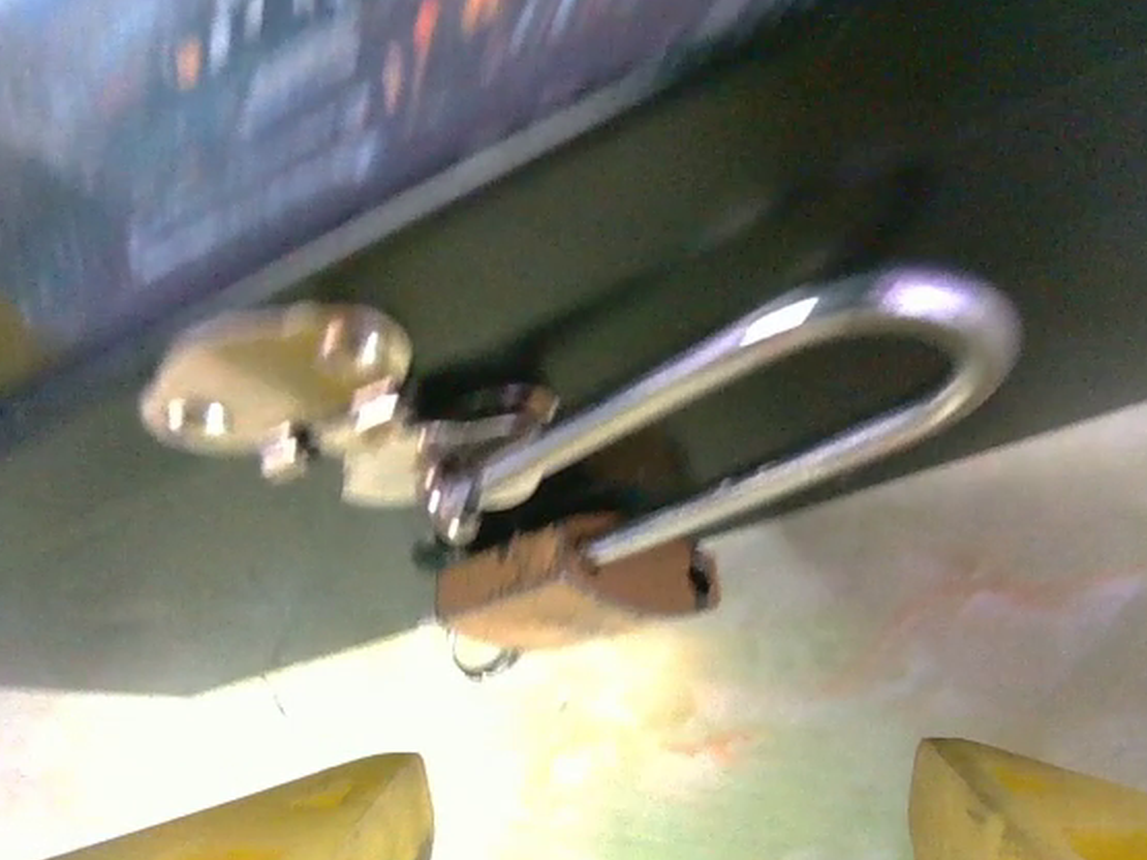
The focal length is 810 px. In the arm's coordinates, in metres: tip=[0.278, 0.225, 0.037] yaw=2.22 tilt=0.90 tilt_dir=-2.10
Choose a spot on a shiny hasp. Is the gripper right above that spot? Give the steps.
Shiny hasp: at (277, 377)
Where the gripper would land: (744, 784)
Error right in the image ≈ -0.005 m
Error up in the image ≈ 0.029 m
Image right, in the arm's axes = (cos(yaw), sin(yaw)) = (cos(2.22), sin(2.22)) = (-0.605, 0.797)
Image up, in the arm's axes = (-sin(yaw), cos(yaw)) = (-0.797, -0.605)
Move = error right · image right + error up · image up = -0.005 · (-0.605, 0.797) + 0.029 · (-0.797, -0.605) = (-0.020, -0.022) m
New position = tip + move = (0.278, 0.225) + (-0.020, -0.022) = (0.258, 0.203) m
Distance to move = √((-0.020)² + (-0.022)²) = 0.030 m
Lined up (within 0.02 m)? 0.030 ≥ 0.02, so no
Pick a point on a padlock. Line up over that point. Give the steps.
Padlock: at (577, 577)
Where the gripper would land: (744, 784)
Error right in the image ≈ -0.005 m
Error up in the image ≈ 0.023 m
Image right, in the arm's axes = (cos(yaw), sin(yaw)) = (cos(2.22), sin(2.22)) = (-0.605, 0.797)
Image up, in the arm's axes = (-sin(yaw), cos(yaw)) = (-0.797, -0.605)
Move = error right · image right + error up · image up = -0.005 · (-0.605, 0.797) + 0.023 · (-0.797, -0.605) = (-0.015, -0.018) m
New position = tip + move = (0.278, 0.225) + (-0.015, -0.018) = (0.263, 0.207) m
Distance to move = √((-0.015)² + (-0.018)²) = 0.023 m
Already lined up (within 0.02 m)? 0.023 ≥ 0.02, so no
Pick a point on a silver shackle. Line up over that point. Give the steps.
Silver shackle: at (835, 377)
Where the gripper would land: (744, 784)
Error right in the image ≈ 0.029 m
Error up in the image ≈ 0.037 m
Image right, in the arm's axes = (cos(yaw), sin(yaw)) = (cos(2.22), sin(2.22)) = (-0.605, 0.797)
Image up, in the arm's axes = (-sin(yaw), cos(yaw)) = (-0.797, -0.605)
Move = error right · image right + error up · image up = 0.029 · (-0.605, 0.797) + 0.037 · (-0.797, -0.605) = (-0.047, 0.001) m
New position = tip + move = (0.278, 0.225) + (-0.047, 0.001) = (0.231, 0.226) m
Distance to move = √((-0.047)² + 0.001²) = 0.047 m
Already lined up (within 0.02 m)? 0.047 ≥ 0.02, so no
